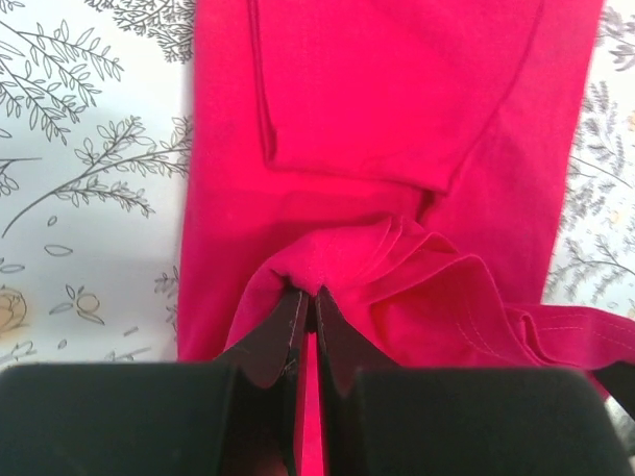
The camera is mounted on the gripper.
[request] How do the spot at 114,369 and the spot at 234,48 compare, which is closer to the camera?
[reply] The spot at 114,369.
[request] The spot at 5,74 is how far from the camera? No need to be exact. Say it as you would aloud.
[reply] Fourteen centimetres.
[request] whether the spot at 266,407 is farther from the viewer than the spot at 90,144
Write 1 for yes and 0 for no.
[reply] 0
